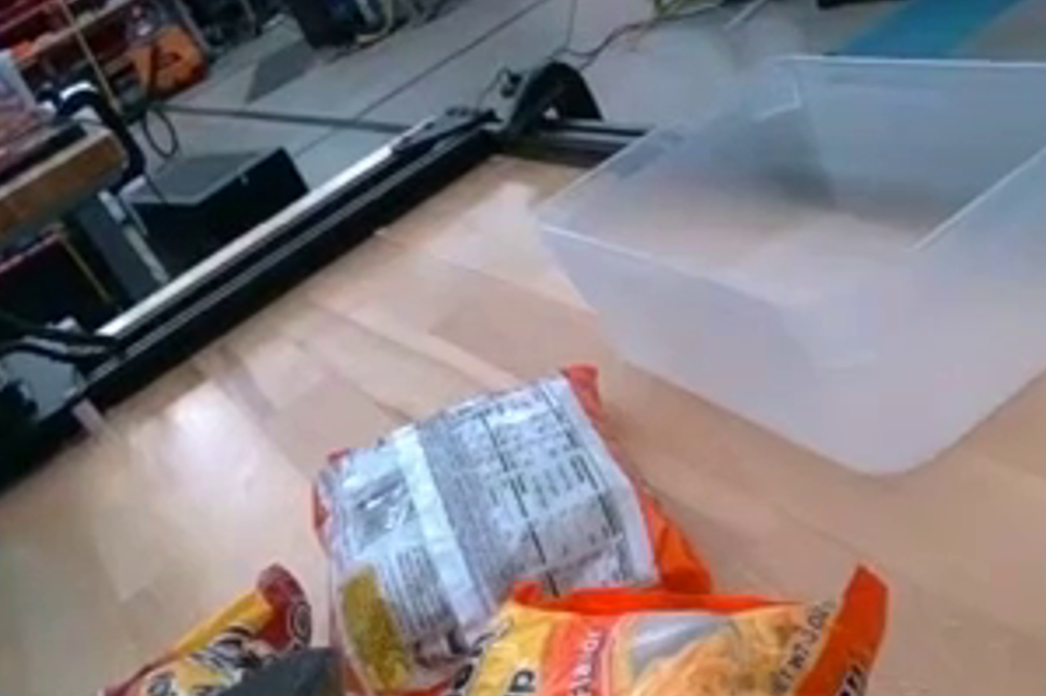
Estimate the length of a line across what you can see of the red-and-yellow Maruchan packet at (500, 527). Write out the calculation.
Actual span ≈ 9.4 cm
Opposite edges: (335, 592), (635, 476)
Apparent span = √((635 - 335)² + (592 - 476)²) = 322 px
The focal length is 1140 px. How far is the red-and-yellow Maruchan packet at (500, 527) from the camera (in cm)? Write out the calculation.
Distance = focal length × actual span / apparent span = 1140 × 9.4 / 322 = 33.3 cm
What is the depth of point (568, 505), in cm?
33.2
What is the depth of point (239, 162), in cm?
264.5
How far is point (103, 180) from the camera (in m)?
1.844
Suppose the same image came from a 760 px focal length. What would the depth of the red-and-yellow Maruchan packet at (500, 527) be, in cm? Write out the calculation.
Distance = focal length × actual span / apparent span = 760 × 9.4 / 322 = 22.2 cm
